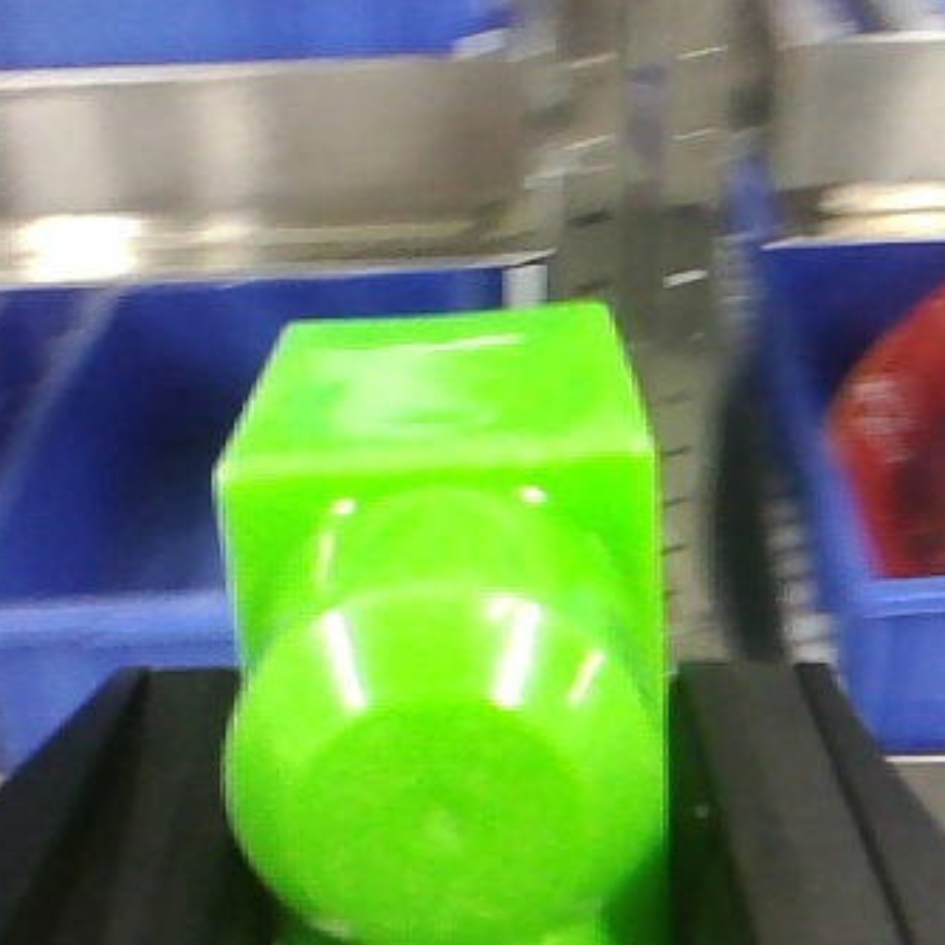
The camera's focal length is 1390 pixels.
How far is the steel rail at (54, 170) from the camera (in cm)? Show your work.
Actual span ≈ 10.1 cm
Endpoints: (50, 72), (59, 284)
Span in pixels = √((59 − 50)² + (284 − 72)²) = 212 px
Distance = focal length × actual span / span in pixels = 1390 × 10.1 / 212 = 66.2 cm
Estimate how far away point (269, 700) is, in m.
0.091
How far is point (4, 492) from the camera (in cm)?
94.0
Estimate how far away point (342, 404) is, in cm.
11.1
